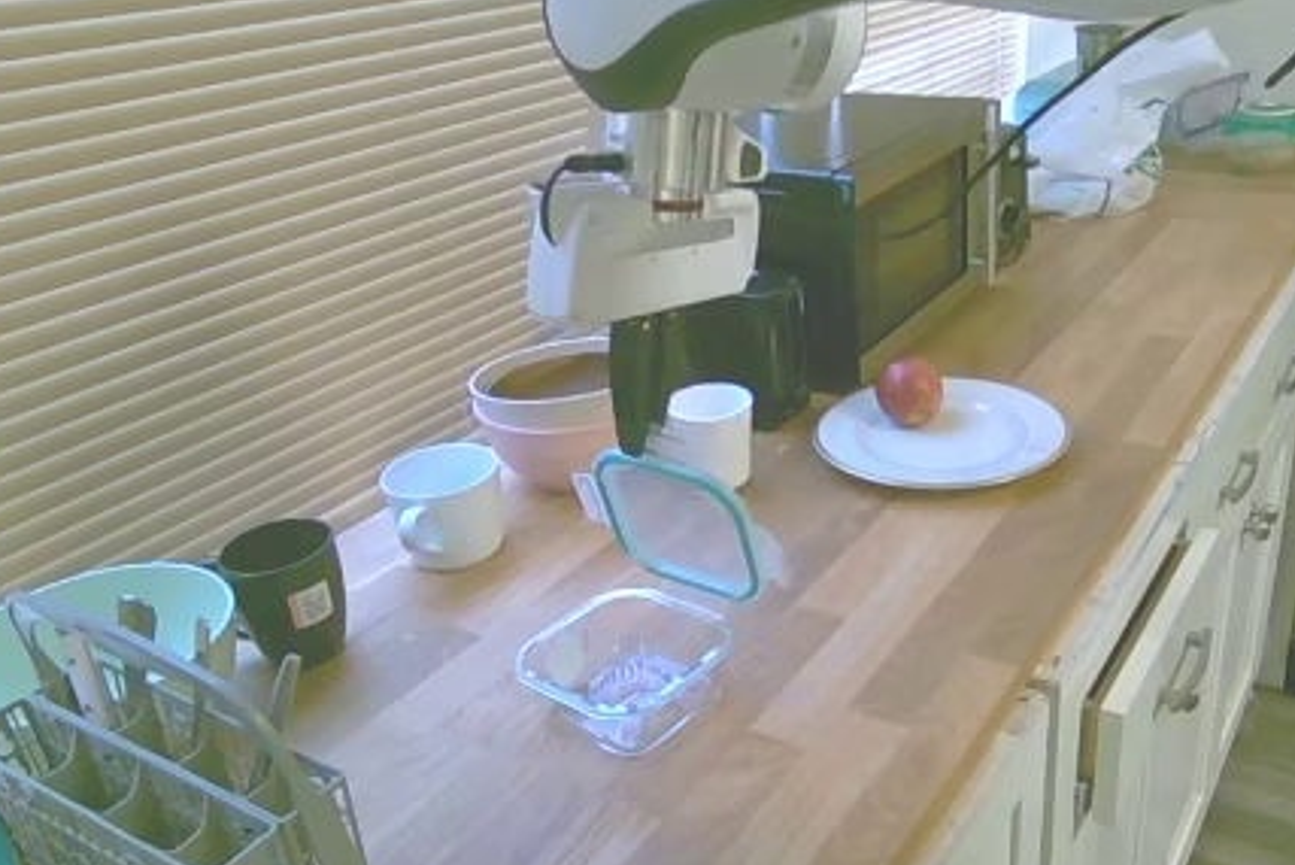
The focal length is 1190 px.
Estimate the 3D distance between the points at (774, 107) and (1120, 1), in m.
0.216
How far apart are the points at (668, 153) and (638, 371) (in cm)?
14.3
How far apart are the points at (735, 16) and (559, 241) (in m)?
0.193
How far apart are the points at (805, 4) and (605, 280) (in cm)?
23.9
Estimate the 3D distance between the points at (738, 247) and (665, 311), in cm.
7.9
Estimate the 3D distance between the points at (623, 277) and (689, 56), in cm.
18.2
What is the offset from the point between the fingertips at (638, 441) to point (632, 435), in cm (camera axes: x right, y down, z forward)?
-0.3, -0.4, -1.0
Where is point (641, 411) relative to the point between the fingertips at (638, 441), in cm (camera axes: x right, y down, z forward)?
0.5, -1.9, -2.4
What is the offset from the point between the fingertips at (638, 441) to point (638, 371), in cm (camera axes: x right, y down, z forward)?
0.4, -4.4, -3.7
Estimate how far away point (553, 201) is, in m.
0.668
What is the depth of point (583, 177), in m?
0.687
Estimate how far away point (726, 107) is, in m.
0.628
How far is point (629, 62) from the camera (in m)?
0.565
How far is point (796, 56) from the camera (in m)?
0.619
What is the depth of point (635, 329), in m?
0.752
